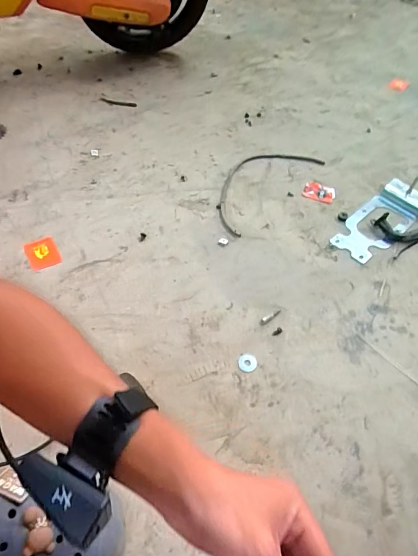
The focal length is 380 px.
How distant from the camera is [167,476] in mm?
256

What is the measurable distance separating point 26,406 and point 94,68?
103.5 cm

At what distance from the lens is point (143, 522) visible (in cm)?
43.4

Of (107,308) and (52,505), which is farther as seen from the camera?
(107,308)

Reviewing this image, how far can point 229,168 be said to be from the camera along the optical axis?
2.797 ft

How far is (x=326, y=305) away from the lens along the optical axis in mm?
644

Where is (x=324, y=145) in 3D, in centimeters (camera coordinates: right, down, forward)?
(28.9, -33.4, 94.5)

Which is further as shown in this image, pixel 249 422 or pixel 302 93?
pixel 302 93

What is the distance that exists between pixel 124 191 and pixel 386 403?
613 mm

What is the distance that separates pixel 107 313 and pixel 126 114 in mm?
583

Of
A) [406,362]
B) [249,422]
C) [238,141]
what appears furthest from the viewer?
[238,141]

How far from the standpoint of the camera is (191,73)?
1090 mm

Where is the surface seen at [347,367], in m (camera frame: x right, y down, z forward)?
(0.211, 0.138, 0.575)

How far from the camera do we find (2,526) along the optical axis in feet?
1.209

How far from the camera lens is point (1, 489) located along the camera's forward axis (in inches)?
15.37

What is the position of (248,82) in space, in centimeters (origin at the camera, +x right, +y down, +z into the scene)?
(11.8, -58.0, 111.5)

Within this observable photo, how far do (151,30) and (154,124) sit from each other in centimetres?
35.8

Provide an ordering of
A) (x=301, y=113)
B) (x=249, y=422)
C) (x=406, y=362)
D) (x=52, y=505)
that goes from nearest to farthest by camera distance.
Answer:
(x=52, y=505)
(x=249, y=422)
(x=406, y=362)
(x=301, y=113)

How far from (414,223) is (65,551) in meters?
0.795

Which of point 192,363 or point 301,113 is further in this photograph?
point 301,113

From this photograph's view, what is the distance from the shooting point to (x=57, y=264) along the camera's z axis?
65.2 centimetres

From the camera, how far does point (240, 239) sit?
72.6 centimetres

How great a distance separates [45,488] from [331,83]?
124.9 cm
